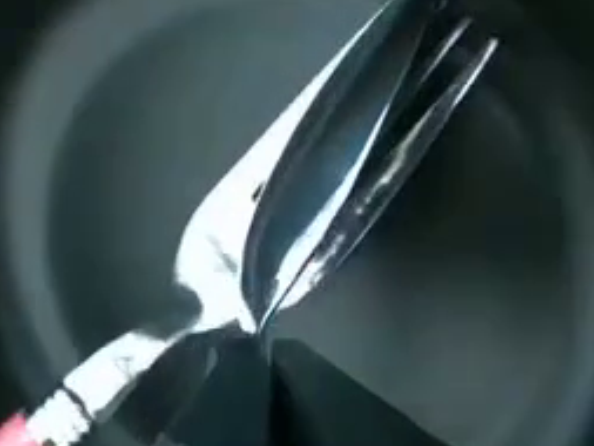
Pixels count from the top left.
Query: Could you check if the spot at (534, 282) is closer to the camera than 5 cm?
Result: No.
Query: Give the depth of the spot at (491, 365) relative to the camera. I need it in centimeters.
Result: 13.8 cm.
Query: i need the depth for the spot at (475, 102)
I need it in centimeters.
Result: 13.0 cm.
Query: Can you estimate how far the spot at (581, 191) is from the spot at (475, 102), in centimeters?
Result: 2.2 cm.
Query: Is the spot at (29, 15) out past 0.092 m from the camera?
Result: Yes.
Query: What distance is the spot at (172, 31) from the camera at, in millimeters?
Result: 140 mm.
